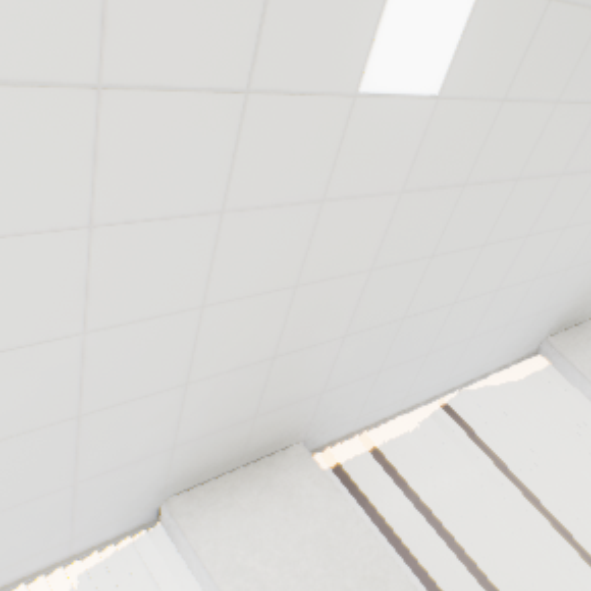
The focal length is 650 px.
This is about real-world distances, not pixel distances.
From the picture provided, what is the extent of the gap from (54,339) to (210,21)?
1.30 meters

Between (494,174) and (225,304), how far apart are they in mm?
1713

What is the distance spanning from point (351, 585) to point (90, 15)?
10.2ft

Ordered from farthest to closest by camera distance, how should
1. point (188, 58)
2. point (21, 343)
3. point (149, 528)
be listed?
point (149, 528), point (21, 343), point (188, 58)

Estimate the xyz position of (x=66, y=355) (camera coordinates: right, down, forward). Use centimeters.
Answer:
(-86, 25, 277)

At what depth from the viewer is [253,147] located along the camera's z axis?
2.60 metres

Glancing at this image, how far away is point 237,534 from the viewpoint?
151 inches

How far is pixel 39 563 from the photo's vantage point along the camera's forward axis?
3.63 meters

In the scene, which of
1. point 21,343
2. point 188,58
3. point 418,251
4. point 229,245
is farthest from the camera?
point 418,251

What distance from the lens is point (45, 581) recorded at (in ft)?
12.4

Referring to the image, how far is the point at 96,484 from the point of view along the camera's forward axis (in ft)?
11.3

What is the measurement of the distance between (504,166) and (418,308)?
1066 mm

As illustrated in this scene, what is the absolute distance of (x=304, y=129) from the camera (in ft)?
8.77

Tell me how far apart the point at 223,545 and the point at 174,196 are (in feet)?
7.10

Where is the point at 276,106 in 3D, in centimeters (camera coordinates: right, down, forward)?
(-4, -68, 253)

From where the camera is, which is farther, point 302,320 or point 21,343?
point 302,320

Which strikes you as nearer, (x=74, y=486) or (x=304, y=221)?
(x=304, y=221)

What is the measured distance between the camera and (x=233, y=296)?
3.09 meters

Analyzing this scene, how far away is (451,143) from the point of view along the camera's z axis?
10.7 ft

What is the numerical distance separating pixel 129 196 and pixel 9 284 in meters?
0.48

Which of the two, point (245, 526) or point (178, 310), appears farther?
point (245, 526)

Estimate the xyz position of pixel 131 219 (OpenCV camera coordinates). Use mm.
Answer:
(-549, -257, 2515)

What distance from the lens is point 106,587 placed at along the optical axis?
424cm
